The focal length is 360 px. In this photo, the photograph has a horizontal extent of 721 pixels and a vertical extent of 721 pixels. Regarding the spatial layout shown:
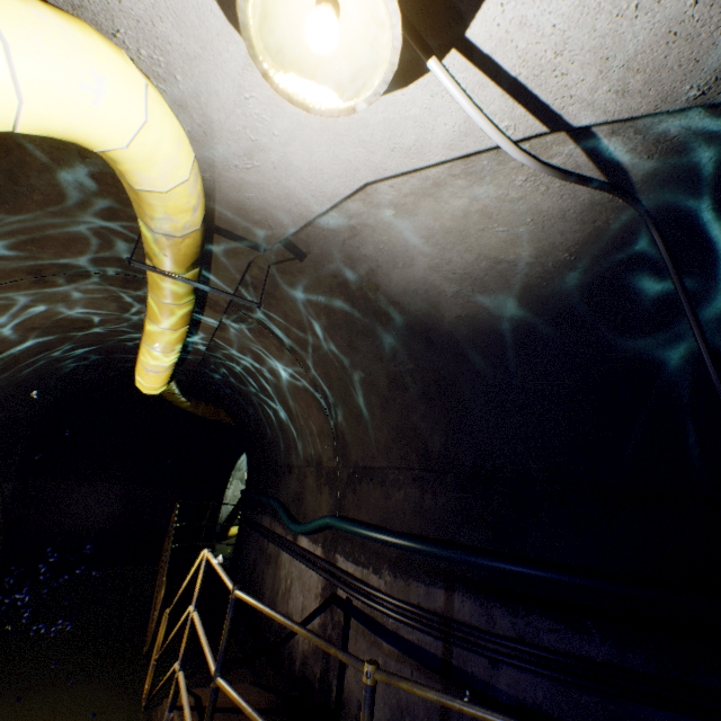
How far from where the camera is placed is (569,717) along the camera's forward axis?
2279mm

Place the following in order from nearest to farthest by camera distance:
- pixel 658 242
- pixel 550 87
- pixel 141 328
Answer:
pixel 550 87 → pixel 658 242 → pixel 141 328

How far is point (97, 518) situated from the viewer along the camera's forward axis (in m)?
10.1

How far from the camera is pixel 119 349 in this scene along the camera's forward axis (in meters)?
6.21

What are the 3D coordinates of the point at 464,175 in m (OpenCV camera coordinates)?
(0.62, -1.10, 2.14)

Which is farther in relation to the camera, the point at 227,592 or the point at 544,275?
the point at 227,592

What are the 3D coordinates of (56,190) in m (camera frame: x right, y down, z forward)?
(-2.15, -1.20, 2.55)

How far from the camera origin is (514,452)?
2.79 metres

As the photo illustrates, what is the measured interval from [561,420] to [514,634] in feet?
5.03

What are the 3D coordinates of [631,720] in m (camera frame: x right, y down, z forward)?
(1.63, 2.17, 2.17)

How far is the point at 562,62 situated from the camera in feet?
4.89

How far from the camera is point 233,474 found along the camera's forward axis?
15469mm

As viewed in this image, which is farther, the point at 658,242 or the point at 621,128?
the point at 658,242

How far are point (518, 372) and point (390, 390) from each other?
1.18m

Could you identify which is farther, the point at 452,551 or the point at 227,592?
the point at 227,592

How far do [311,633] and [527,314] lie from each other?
2.40 metres

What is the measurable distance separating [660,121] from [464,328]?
5.00 feet

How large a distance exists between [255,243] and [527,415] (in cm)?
253

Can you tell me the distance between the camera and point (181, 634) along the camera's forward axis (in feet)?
20.5

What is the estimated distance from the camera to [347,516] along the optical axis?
4.12 m

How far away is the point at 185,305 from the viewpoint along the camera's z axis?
132 inches

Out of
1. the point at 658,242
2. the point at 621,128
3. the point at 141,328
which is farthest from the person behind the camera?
the point at 141,328

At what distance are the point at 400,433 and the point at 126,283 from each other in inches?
134
